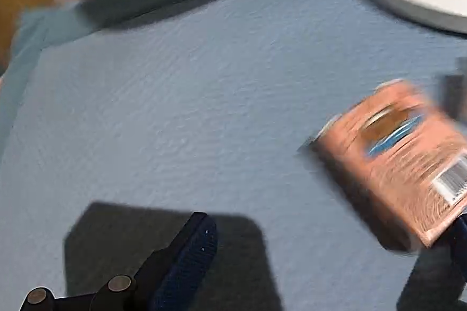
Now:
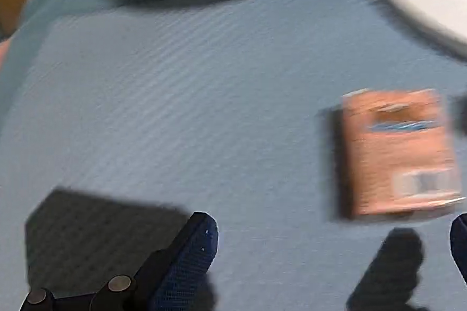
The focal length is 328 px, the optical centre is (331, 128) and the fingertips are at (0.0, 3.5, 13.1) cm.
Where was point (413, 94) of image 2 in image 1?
[392, 87]
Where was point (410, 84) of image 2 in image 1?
[387, 70]
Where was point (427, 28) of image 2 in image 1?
[405, 6]
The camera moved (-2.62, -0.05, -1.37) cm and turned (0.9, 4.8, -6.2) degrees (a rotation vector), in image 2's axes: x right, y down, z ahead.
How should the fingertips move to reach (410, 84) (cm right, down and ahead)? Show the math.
Same point in image 1: (387, 70)
Lens distortion: small
Without the rotation = (387, 70) rotated by (-0.9, -4.8, 6.2) degrees = (365, 81)
Shift in x = 365 - 410 = -45 px
Pixels from centre = 365 - 331 = 34 px
Depth = (focal length · move right - pixels from centre · move ahead) / shift = (328 · (-2.62) - 34 · (-1.37)) / (-45) = (-859.36 - (-46.58)) / (-45) = -812.78 / (-45) = 18.1 cm
Right of the camera ≈ 4.5 cm
Down from the camera ≈ -2.5 cm
From the fingertips = (right, down, depth) - fingertips = (4.5, -2.5, 18.1) - (0.0, 3.5, 13.1) = (4.5, -6.0, 5.0) cm
Is that point where the fingertips would close? no
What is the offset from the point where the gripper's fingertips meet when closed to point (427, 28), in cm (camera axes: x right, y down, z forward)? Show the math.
Same point in image 1: (405, 6)
Lens distortion: large, but it mostly cancels out here
Without the rotation = (405, 6) rotated by (-0.9, -4.8, 6.2) degrees = (388, 21)
Shift in x = 388 - 427 = -39 px
Pixels from centre = 388 - 331 = 57 px
Depth = (focal length · move right - pixels from centre · move ahead) / shift = (328 · (-2.62) - 57 · (-1.37)) / (-39) = (-859.36 - (-78.09)) / (-39) = -781.27 / (-39) = 20.0 cm
Right of the camera ≈ 6.3 cm
Down from the camera ≈ -6.5 cm
From the fingertips = (right, down, depth) - fingertips = (6.3, -6.5, 20.0) - (0.0, 3.5, 13.1) = (6.3, -10.0, 6.9) cm
Is that point where the fingertips would close? no
